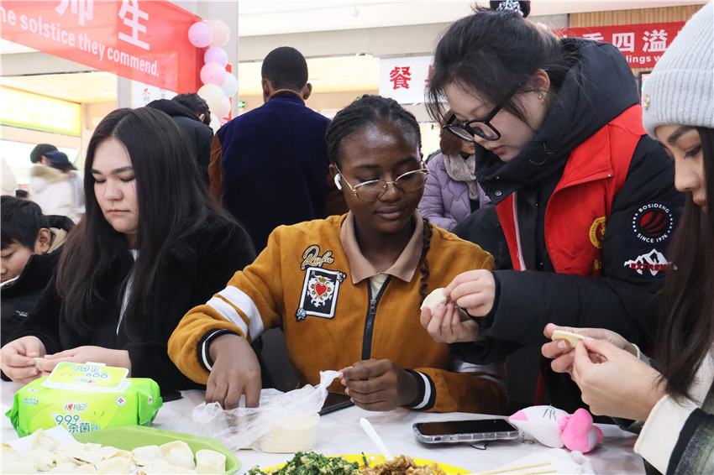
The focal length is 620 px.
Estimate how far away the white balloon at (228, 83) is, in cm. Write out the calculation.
Edge pixels: (227, 71), (227, 97)
True span across the line of sight ≈ 18.2 cm
Span in the image = 97 − 71 = 26 px
Distance from the camera = focal length × true span / span in the image = 620 × 18.2 / 26 = 434.0 cm
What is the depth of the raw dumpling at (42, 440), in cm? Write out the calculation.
Edge pixels: (30, 444), (59, 444)
True span across the line of sight ≈ 4.8 cm
Span in the image = 59 − 30 = 29 px
Distance from the camera = focal length × true span / span in the image = 620 × 4.8 / 29 = 102.6 cm
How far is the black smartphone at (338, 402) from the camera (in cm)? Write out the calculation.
Edge pixels: (319, 413), (352, 402)
True span across the line of sight ≈ 7.6 cm
Span in the image = √((352 − 319)² + (413 − 402)²) = 35 px
Distance from the camera = focal length × true span / span in the image = 620 × 7.6 / 35 = 134.6 cm
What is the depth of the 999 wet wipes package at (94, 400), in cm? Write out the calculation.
Edge pixels: (5, 414), (162, 404)
True span across the line of sight ≈ 28.5 cm
Span in the image = √((162 − 5)² + (414 − 404)²) = 157 px
Distance from the camera = focal length × true span / span in the image = 620 × 28.5 / 157 = 112.5 cm
